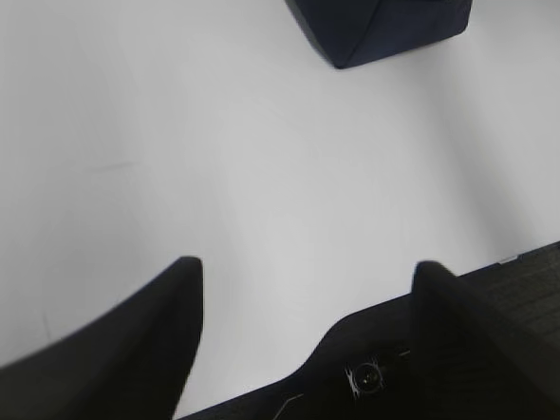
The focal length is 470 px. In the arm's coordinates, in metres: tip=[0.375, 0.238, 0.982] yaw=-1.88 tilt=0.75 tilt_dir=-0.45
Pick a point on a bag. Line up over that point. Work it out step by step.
Bag: at (362, 19)
Going straight down, the gripper lands at: (266, 350)
Offset right in the image ~ 0.067 m
Offset up in the image ~ 0.258 m
Image right, in the arm's axes = (cos(yaw), sin(yaw)) = (cos(-1.88), sin(-1.88)) = (-0.304, -0.953)
Image up, in the arm's axes = (-sin(yaw), cos(yaw)) = (0.953, -0.304)
Move = offset right * image right + offset up * image up = 0.067 * (-0.304, -0.953) + 0.258 * (0.953, -0.304) = (0.226, -0.142) m
Goal = tip + move = (0.375, 0.238) + (0.226, -0.142) = (0.601, 0.096) m
Length of the move = sqrt(0.226**2 + (-0.142)**2) = 0.267 m
Lined up before the move (within 0.02 m)? 0.267 >= 0.02, so no
